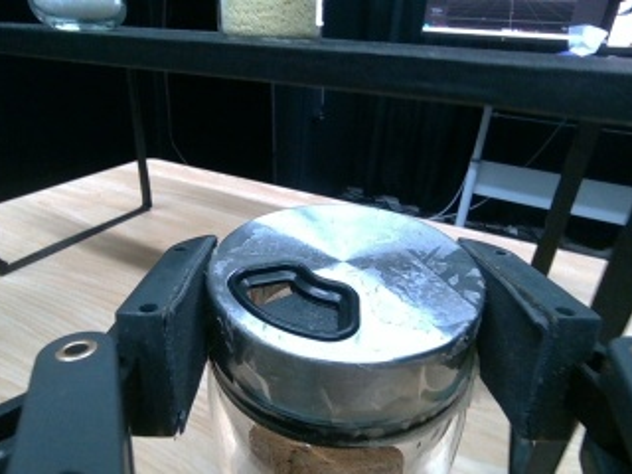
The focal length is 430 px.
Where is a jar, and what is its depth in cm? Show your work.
Position in the image: (346, 289)
Opposite edges: (212, 339), (473, 339)
Size in pixels = 473 - 212 = 261 px
Real size: about 4.6 cm
Depth = focal length * real size / size in pixels = 430 * 4.6 / 261 = 7.6 cm
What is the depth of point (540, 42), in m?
1.544
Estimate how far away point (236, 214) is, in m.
0.554
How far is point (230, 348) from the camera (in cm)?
7.5
